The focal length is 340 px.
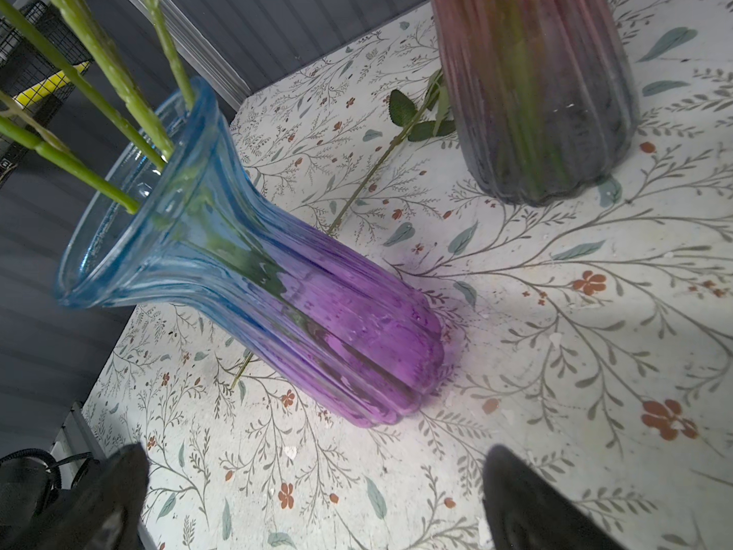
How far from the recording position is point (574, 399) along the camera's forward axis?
215 mm

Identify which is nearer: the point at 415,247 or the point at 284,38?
the point at 415,247

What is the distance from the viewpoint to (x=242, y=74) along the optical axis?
2.561 ft

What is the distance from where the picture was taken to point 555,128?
22.0 cm

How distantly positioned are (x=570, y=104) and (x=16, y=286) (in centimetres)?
78.6

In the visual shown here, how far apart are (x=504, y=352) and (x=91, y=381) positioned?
75.4cm

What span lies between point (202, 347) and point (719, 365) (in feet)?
1.507

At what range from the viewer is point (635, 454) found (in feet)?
0.636

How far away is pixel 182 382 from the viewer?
16.71 inches

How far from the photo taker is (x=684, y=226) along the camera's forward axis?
22.6 centimetres

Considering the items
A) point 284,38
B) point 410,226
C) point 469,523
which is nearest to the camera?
point 469,523

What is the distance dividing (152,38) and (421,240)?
747 mm

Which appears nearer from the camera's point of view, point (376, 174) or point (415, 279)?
point (415, 279)

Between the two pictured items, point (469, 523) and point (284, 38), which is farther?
point (284, 38)

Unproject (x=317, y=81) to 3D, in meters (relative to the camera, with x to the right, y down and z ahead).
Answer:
(-0.090, -0.318, 0.590)

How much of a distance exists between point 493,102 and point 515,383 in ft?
0.527

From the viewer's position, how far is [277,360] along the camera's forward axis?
18.2 cm

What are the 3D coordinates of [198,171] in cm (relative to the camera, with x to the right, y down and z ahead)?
(-5.5, -3.2, 10.5)

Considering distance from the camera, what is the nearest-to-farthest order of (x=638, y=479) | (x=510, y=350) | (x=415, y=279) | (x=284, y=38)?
(x=638, y=479)
(x=510, y=350)
(x=415, y=279)
(x=284, y=38)

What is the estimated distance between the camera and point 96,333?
614 millimetres

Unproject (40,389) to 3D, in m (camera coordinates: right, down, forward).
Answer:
(-0.600, 0.199, 0.550)

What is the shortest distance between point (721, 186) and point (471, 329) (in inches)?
6.02

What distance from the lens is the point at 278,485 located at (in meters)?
0.286
